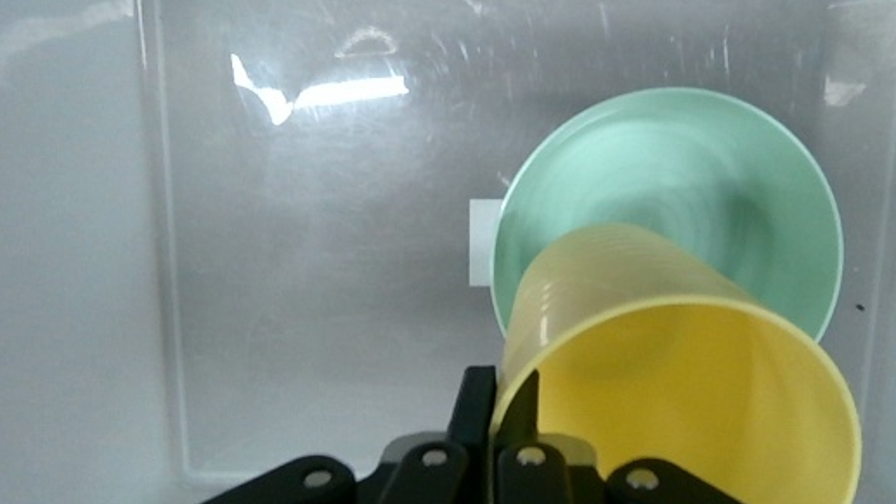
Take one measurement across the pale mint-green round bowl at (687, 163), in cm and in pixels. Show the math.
Physical span ~ 12.5 cm
Edges: (504, 206), (840, 217)
Apparent span = sqrt((840 - 504)**2 + (217 - 206)**2) = 336 px
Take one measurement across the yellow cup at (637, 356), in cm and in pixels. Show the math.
Physical span ~ 8.3 cm
Edges: (513, 315), (858, 429)
Apparent span = sqrt((858 - 513)**2 + (429 - 315)**2) = 363 px
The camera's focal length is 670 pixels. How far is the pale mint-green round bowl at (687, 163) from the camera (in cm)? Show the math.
Distance = focal length * physical span / apparent span = 670 * 12.5 / 336 = 24.9 cm
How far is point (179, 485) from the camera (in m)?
0.272
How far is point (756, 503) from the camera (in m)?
0.167
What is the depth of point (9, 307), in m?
0.187
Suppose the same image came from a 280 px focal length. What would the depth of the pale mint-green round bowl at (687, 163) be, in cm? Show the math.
Distance = focal length * physical span / apparent span = 280 * 12.5 / 336 = 10.4 cm
